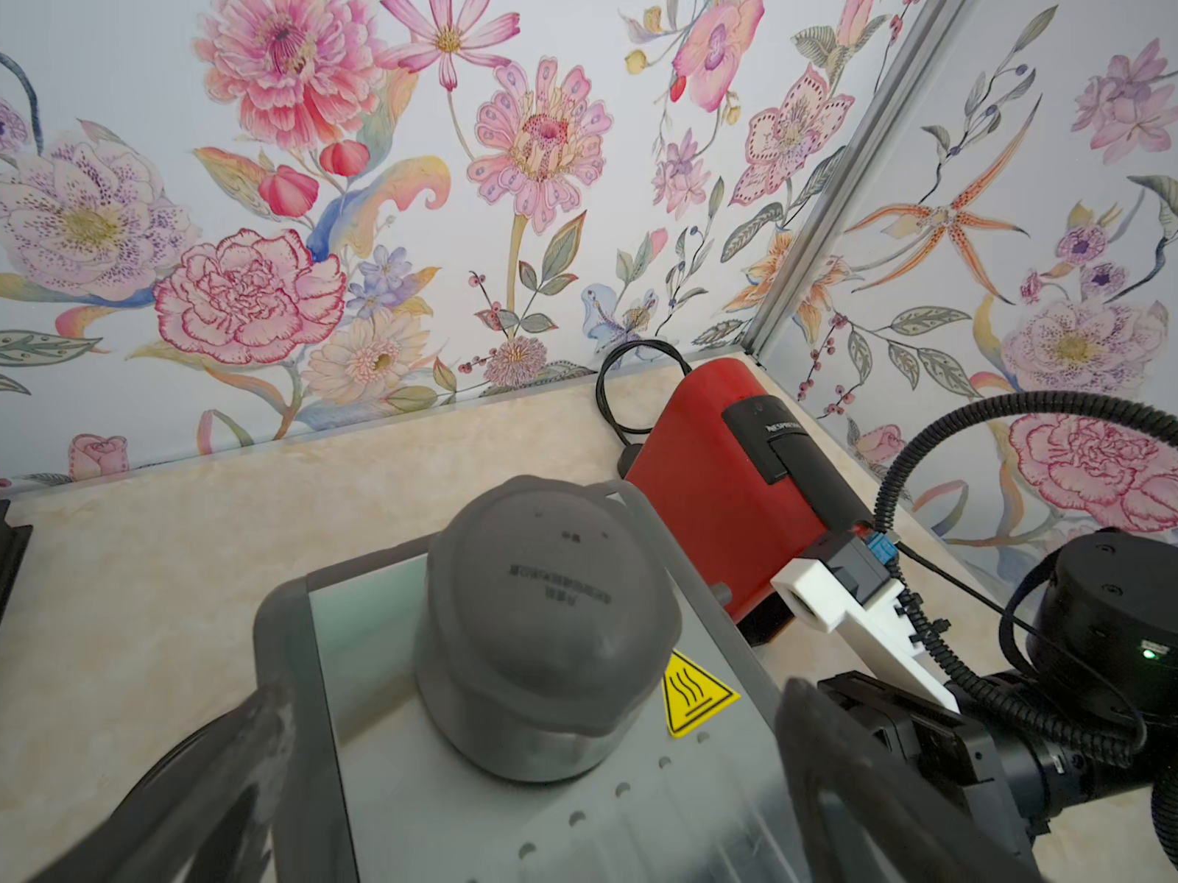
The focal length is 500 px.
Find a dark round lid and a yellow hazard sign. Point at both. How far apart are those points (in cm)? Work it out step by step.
Dark round lid: at (556, 620), depth ≈ 12.3 cm
Yellow hazard sign: at (694, 694), depth ≈ 16.8 cm
Offset across the image ≈ 6.3 cm
Depth offset = 16.8 - 12.3 = 4.5 cm
Total distance = sqrt(offset across the image^2 + depth offset^2) = sqrt(6.3^2 + 4.5^2) = 7.7 cm
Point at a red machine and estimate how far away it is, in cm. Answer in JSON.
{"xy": [748, 494], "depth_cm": 37.6}
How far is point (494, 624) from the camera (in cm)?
12.2
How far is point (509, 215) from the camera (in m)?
0.509
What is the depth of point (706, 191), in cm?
61.2
